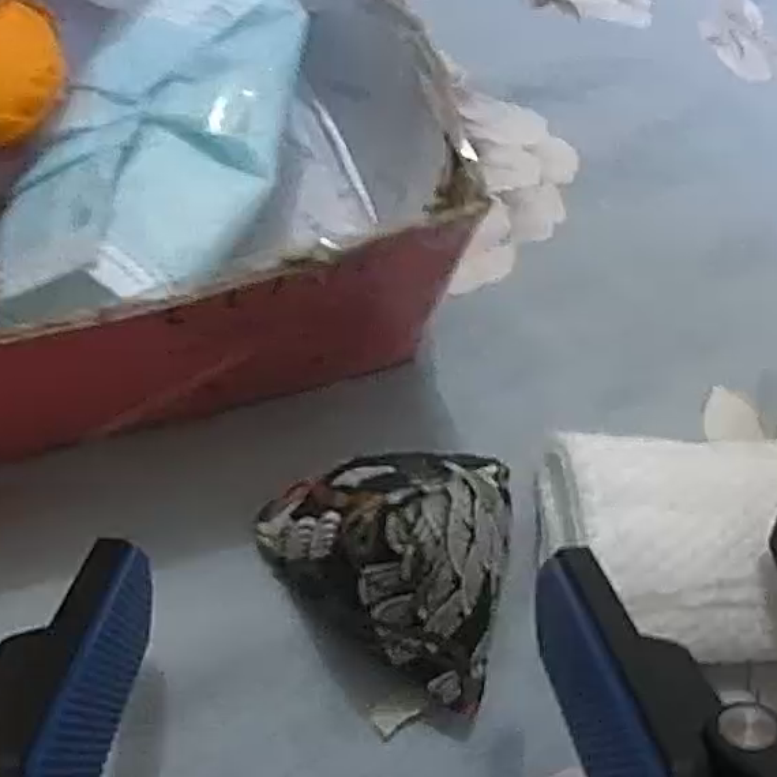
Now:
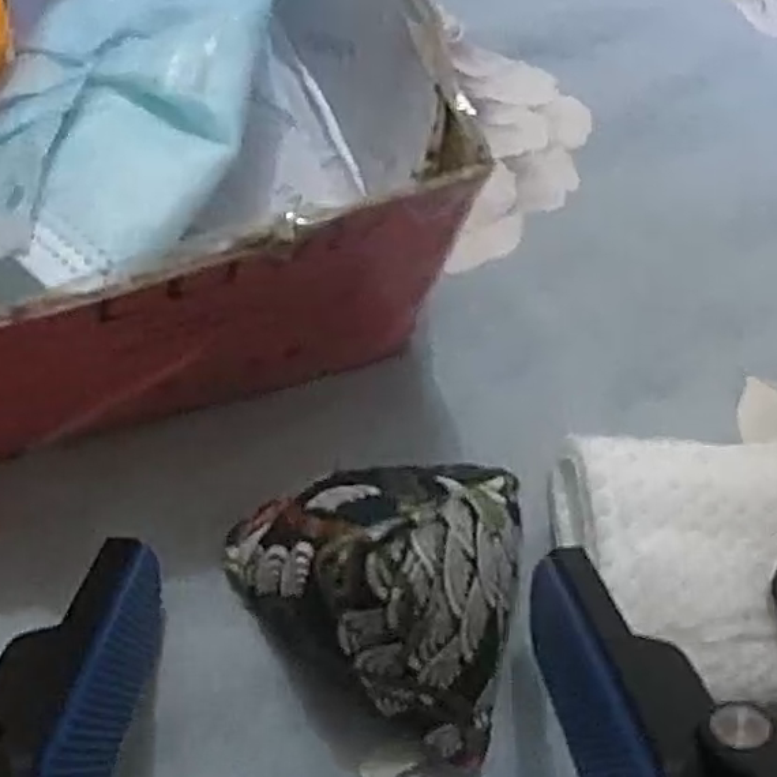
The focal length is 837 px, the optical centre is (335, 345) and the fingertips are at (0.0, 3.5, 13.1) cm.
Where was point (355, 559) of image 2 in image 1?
[378, 520]
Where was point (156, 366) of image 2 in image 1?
[207, 365]
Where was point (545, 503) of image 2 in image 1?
[532, 493]
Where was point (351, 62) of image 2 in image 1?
[366, 105]
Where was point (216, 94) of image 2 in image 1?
[256, 135]
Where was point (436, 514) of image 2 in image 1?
[442, 488]
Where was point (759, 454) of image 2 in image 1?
[728, 451]
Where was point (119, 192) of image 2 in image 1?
[173, 217]
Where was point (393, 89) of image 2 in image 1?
[405, 133]
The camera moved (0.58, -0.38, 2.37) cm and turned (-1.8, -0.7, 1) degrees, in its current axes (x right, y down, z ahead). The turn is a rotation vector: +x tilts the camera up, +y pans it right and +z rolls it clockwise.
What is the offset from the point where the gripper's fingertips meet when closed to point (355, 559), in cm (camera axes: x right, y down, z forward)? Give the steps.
Same point in image 1: (378, 520)
Lens distortion: small
Without the rotation = (378, 520) rotated by (1.8, 0.7, -1) degrees = (391, 492)
Shift in y = 492 - 559 = -67 px
Pixels from centre = 492 - 345 = 147 px
Depth = (focal length * move down - pixels from centre * move ahead) / shift = (837 * (-0.38) - 147 * 2.37) / (-67) = (-318.06 - 348.39) / (-67) = -666.45 / (-67) = 9.9 cm
Right of the camera = (x - centre x) * depth / focal length = (355 - 335) * 9.9 / 837 = 0.2 cm
Down from the camera = (y - centre y) * depth / focal length = (559 - 345) * 9.9 / 837 = 2.5 cm
From the fingertips = (right, down, depth) - fingertips = (0.2, 2.5, 9.9) - (0.0, 3.5, 13.1) = (0.2, -1.0, -3.2) cm
Would the fingertips close on that exact spot? maybe
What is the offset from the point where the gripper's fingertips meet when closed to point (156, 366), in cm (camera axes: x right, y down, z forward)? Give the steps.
Same point in image 1: (207, 365)
Lens distortion: small
Without the rotation = (207, 365) rotated by (1.8, 0.7, -1) degrees = (218, 341)
Shift in x = 218 - 156 = 62 px
Pixels from centre = 218 - 335 = -117 px
Depth = (focal length * move right - pixels from centre * move ahead) / shift = (837 * 0.58 - (-117) * 2.37) / 62 = (485.46 - (-277.29)) / 62 = 762.75 / 62 = 12.3 cm
Right of the camera = (x - centre x) * depth / focal length = (156 - 335) * 12.3 / 837 = -2.6 cm
Down from the camera = (y - centre y) * depth / focal length = (366 - 345) * 12.3 / 837 = 0.3 cm
From the fingertips = (right, down, depth) - fingertips = (-2.6, 0.3, 12.3) - (0.0, 3.5, 13.1) = (-2.6, -3.2, -0.8) cm
Would the fingertips close on that exact spot? no
